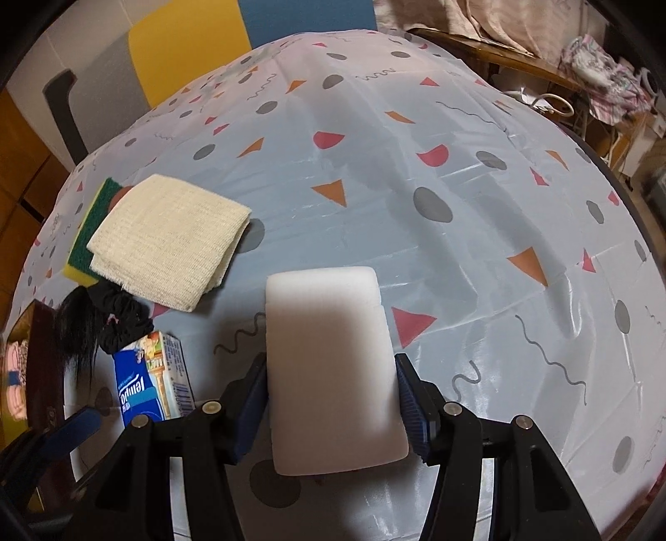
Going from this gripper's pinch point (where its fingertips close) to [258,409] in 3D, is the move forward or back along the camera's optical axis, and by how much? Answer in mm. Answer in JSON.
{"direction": "back", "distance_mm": 40}

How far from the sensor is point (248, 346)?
0.146 meters

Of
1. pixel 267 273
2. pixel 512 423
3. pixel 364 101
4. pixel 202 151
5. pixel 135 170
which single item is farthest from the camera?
pixel 135 170

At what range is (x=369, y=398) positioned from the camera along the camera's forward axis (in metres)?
0.098

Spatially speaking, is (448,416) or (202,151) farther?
(202,151)

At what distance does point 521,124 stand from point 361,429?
0.369 meters

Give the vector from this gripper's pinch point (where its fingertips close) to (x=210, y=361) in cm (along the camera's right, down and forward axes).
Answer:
(-7.7, 0.8, 1.6)

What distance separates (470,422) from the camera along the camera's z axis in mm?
66

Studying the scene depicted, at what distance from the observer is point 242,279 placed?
16.6 cm

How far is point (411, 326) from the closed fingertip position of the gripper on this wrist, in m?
0.047

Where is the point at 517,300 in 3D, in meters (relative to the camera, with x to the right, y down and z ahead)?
(0.117, 0.007, 0.130)

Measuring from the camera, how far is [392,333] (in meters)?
0.136

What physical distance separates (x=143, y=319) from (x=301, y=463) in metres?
0.148

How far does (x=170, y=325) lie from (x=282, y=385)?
0.115m

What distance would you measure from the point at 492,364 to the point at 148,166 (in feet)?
1.475

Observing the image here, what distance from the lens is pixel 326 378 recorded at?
102mm

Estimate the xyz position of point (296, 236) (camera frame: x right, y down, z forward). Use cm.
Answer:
(-2.4, -3.7, 17.3)

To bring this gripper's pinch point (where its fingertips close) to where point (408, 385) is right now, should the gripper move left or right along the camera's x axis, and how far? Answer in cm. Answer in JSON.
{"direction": "right", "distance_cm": 2.9}

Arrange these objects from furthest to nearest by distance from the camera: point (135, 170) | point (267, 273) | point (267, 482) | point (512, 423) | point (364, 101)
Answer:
point (135, 170) → point (364, 101) → point (267, 273) → point (267, 482) → point (512, 423)

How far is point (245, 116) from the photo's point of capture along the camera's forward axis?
0.869 feet

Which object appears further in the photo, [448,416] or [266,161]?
[266,161]

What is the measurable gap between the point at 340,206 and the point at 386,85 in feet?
0.656

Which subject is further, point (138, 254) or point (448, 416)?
point (138, 254)

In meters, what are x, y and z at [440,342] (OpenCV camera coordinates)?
(0.060, 0.029, 0.129)

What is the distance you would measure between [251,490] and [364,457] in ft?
0.253

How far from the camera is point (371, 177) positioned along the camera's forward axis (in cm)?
17.9

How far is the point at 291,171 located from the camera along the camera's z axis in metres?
0.201
